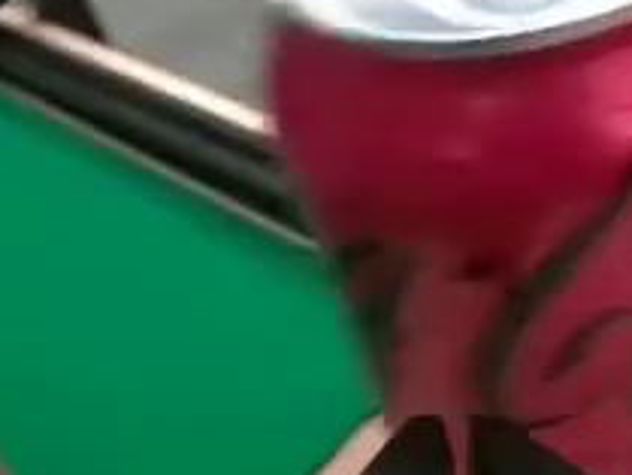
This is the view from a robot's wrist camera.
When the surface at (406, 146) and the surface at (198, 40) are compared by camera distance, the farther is the surface at (198, 40).
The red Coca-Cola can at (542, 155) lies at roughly ten centimetres from the camera.
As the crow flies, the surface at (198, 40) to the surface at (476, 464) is two hundred four centimetres.
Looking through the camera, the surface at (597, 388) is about twelve centimetres away.
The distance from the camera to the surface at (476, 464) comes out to nine centimetres.
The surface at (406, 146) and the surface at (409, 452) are three centimetres apart.
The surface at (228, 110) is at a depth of thirty-eight centimetres.
